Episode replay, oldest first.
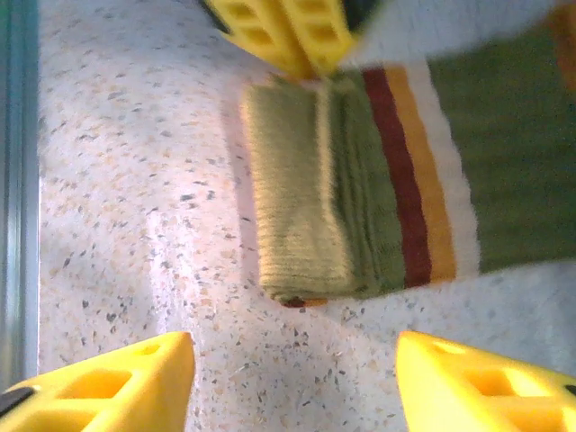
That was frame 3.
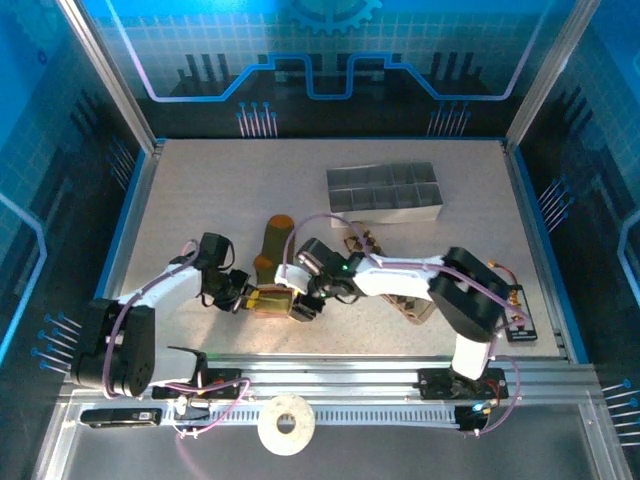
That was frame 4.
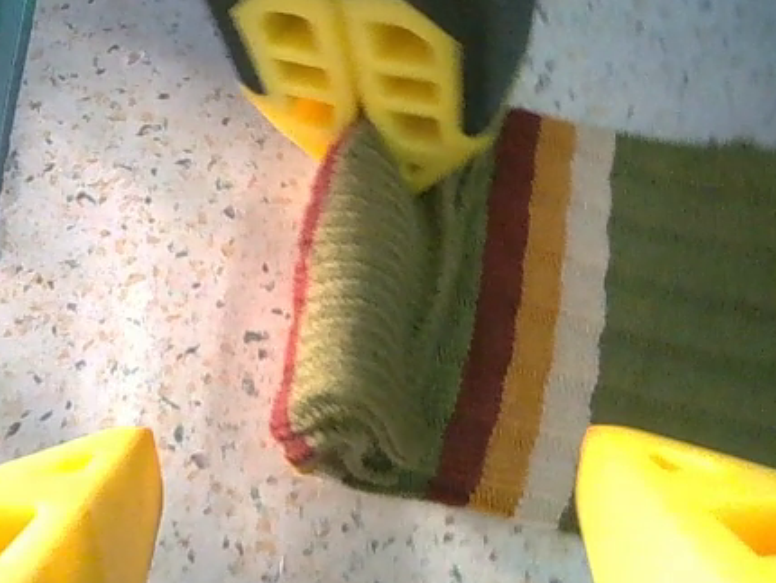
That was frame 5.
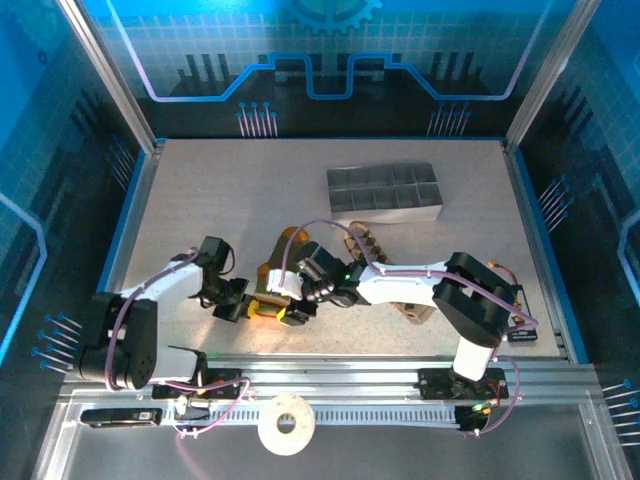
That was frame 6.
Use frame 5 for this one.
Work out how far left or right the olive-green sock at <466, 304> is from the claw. right: 0.9 in
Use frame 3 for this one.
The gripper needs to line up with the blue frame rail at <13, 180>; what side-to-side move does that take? left: 5.1 in
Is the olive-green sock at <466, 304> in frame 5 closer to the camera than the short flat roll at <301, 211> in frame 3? no
